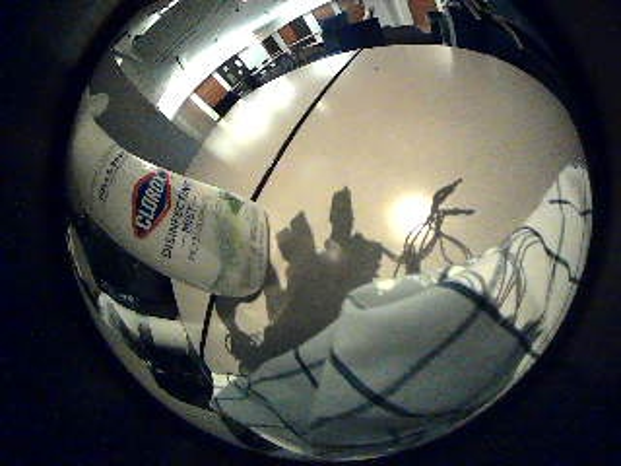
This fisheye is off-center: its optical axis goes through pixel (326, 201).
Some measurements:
(1) Measured from the camera, is the surface at x=241, y=142 farther than the surface at x=284, y=115? (yes/no)
Solution: Yes.
(2) Of the surface at x=294, y=232 and the surface at x=311, y=319, which has the smaller depth?
Solution: The surface at x=311, y=319.
(3) For this image, determine the depth of the surface at x=342, y=86. In centimetres, please.
Solution: 23.1 cm.
(4) Say how much deeper the surface at x=348, y=66 sits than the surface at x=276, y=166. In centimetres, please.
Solution: 8.2 cm.
